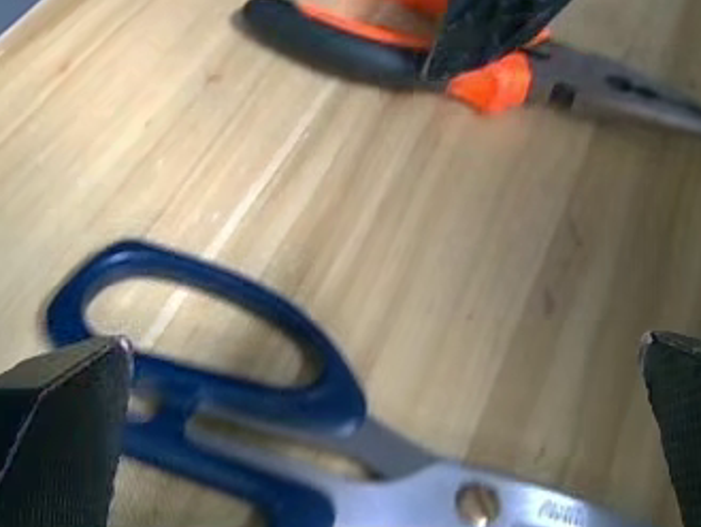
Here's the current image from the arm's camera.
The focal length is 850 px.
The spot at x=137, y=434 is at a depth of 18.1 centimetres.
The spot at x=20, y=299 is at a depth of 20.2 centimetres.
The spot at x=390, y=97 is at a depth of 26.3 centimetres.
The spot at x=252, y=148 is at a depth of 24.3 centimetres.
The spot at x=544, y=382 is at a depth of 21.0 centimetres.
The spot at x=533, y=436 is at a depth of 20.1 centimetres.
